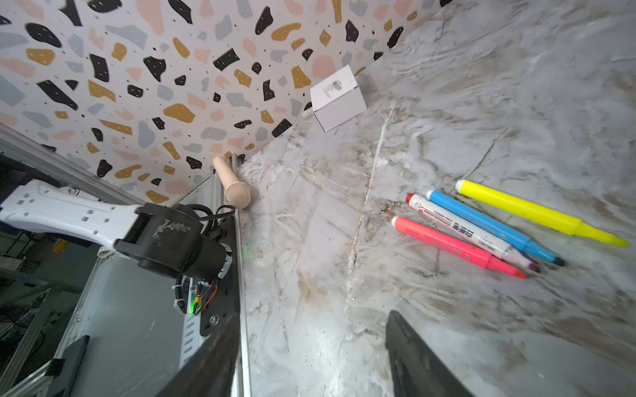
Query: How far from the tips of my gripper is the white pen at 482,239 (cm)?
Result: 19.9 centimeters.
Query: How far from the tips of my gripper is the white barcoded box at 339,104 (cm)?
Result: 38.2 centimeters.
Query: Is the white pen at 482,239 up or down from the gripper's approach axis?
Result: Down.
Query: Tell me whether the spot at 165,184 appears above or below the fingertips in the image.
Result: Above.
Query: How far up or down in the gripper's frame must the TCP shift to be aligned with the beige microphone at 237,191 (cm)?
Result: Down 9.6 centimeters.
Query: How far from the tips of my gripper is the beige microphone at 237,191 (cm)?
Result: 37.5 centimeters.
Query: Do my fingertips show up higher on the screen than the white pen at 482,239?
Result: No.
